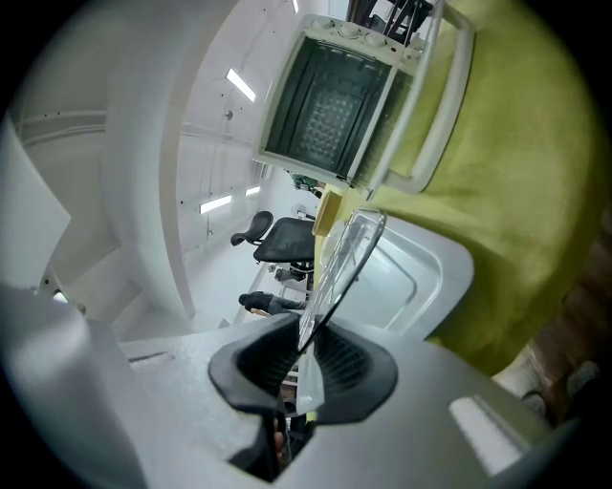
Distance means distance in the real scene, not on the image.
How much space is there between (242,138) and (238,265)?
3.553 m

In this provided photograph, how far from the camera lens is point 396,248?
13.9 cm

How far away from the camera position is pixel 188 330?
1731 millimetres

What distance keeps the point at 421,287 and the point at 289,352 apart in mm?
112

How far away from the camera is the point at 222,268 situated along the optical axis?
3063 millimetres

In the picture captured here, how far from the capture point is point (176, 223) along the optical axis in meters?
1.247

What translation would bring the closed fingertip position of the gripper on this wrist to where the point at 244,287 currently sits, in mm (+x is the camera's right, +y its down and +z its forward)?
(-1372, 896, 2840)

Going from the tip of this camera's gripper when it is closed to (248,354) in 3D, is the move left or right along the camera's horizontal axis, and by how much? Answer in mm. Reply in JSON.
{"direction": "left", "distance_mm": 22}

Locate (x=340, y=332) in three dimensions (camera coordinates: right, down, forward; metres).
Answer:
(0.019, 0.051, 0.075)

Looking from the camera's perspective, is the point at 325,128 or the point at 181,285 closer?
the point at 325,128

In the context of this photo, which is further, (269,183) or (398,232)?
(269,183)

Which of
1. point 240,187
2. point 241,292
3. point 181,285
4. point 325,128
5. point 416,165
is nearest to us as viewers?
point 416,165

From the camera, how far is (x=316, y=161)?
323mm

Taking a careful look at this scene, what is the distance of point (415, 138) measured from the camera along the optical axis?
0.136 m

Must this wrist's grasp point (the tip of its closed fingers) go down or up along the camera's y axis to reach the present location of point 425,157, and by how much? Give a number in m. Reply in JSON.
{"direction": "up", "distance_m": 0.138}

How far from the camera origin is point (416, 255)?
106 millimetres

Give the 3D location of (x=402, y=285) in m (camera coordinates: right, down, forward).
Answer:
(0.087, 0.037, 0.116)

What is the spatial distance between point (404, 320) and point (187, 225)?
3709mm

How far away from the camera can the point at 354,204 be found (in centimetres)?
31.5

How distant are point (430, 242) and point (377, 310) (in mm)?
89

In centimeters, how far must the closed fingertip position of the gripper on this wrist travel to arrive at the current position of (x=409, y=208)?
15.2

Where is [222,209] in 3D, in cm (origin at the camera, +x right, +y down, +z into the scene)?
(-239.3, -99.2, 366.8)

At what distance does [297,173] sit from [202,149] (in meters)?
3.458

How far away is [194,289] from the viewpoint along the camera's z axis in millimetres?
2362

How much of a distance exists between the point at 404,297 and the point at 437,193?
0.322 feet

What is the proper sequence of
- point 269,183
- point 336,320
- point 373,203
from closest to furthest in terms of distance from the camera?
point 336,320, point 373,203, point 269,183

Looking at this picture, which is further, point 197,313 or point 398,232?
point 197,313
